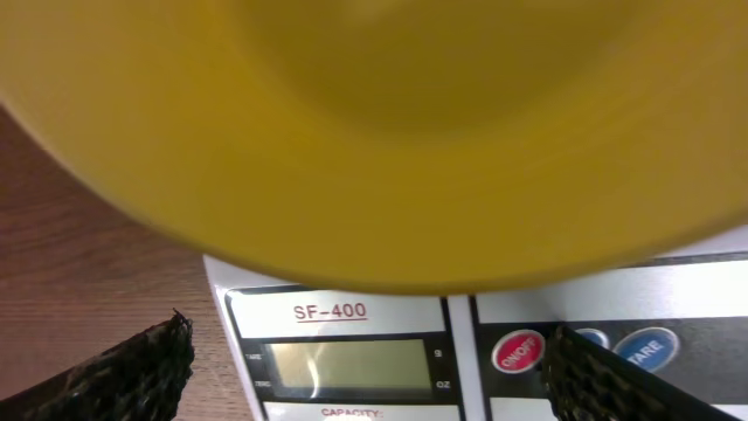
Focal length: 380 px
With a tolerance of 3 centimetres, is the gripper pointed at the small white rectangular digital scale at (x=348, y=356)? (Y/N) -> Y
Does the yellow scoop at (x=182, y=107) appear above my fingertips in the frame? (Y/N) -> Y
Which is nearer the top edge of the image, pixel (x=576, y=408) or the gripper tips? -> the gripper tips
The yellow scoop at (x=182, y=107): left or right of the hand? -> left
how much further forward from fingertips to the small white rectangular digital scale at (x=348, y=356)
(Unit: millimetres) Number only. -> 12
